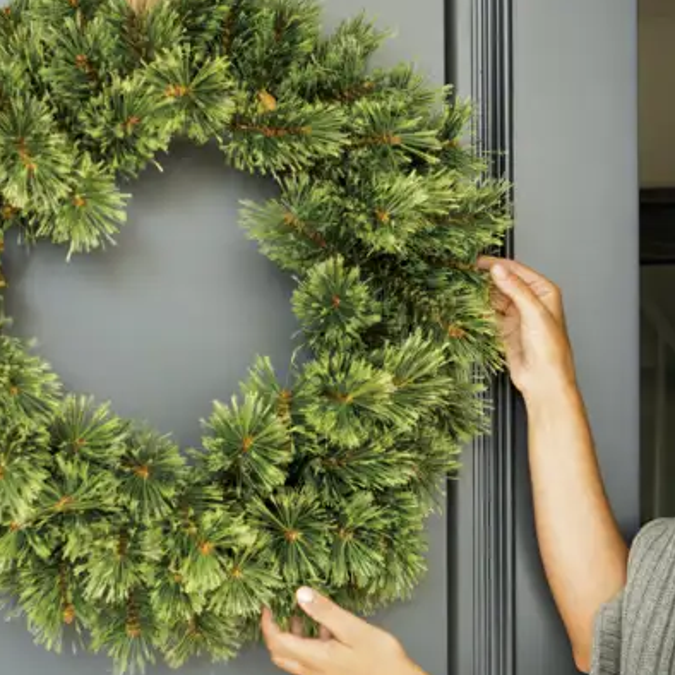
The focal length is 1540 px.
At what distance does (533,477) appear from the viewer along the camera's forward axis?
158 centimetres

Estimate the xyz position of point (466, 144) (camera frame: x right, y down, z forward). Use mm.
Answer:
(132, -198, 1587)

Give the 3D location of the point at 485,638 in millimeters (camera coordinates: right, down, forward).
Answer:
(152, 310, 1605)

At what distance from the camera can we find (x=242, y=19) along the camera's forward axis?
4.83 ft

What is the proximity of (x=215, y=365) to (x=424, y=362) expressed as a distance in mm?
239

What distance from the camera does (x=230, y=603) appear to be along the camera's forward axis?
1.42 meters

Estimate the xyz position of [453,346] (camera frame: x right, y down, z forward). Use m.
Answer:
(0.11, 0.01, 1.49)

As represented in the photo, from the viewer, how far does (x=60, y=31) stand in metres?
1.44

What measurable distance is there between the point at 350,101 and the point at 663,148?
316cm

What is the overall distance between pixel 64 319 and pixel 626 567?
618mm

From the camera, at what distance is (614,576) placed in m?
1.57

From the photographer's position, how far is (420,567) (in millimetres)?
1519

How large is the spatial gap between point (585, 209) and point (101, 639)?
65 cm

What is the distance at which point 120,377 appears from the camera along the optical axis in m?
1.56

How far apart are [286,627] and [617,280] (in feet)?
1.61

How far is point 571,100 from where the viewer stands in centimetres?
160

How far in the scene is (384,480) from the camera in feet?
4.73

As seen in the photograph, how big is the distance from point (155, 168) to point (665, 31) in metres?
3.26
